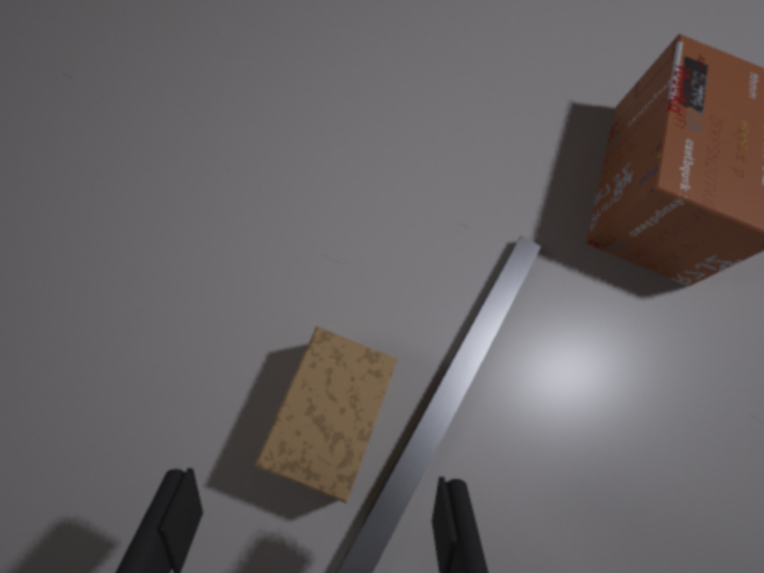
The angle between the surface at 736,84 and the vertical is 90 deg.
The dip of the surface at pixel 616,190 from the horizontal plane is 90 deg.
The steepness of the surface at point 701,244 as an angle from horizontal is 90 deg.
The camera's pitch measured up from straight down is 27 deg.
